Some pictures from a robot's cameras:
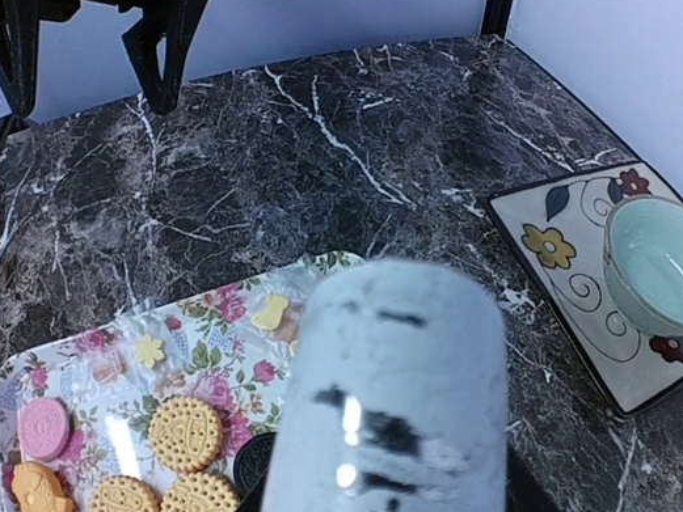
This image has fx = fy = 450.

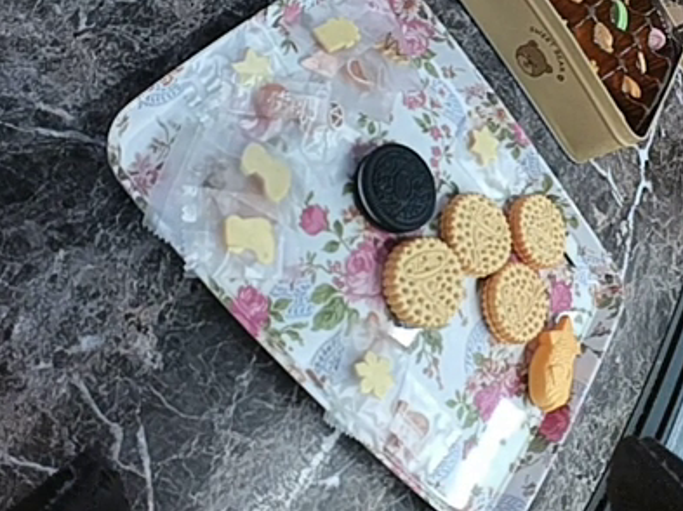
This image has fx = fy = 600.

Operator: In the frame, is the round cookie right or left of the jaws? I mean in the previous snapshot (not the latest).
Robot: Left
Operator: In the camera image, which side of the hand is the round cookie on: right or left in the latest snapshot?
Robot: Right
